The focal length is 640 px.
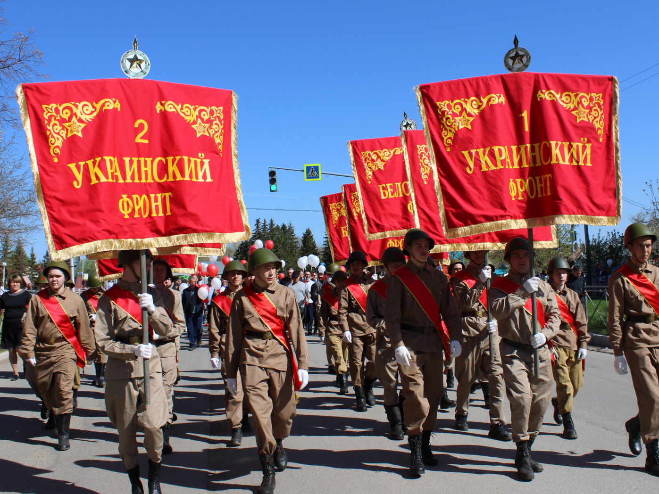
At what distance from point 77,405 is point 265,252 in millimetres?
5342

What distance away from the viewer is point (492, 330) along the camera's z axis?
6.15 m

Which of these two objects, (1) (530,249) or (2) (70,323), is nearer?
(1) (530,249)

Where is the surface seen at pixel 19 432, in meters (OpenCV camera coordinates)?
(-3.68, 2.21, 7.66)

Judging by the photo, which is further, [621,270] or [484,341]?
[484,341]

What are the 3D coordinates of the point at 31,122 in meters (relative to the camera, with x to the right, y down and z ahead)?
(-2.35, -0.98, 5.05)

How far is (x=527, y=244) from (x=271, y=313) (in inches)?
95.0

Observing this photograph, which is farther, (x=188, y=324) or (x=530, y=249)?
(x=188, y=324)

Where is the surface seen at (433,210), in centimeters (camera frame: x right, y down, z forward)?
(155, -55, 947)

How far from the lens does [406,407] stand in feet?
17.8

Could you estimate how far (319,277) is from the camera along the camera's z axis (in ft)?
77.4

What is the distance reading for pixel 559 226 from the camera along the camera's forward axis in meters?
42.0

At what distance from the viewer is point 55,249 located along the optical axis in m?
4.96

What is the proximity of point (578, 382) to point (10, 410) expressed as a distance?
7.59 m

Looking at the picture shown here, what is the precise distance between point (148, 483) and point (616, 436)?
453 cm

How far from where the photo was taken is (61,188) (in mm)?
5046

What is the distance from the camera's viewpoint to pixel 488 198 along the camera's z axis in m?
5.98

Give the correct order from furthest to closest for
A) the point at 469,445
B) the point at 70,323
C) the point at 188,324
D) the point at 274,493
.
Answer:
1. the point at 188,324
2. the point at 70,323
3. the point at 469,445
4. the point at 274,493

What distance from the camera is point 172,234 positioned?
5251 millimetres

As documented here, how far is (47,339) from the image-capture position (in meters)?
7.19

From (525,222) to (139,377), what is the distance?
144 inches

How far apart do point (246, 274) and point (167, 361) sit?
6.06 feet

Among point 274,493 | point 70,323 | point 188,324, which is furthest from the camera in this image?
point 188,324
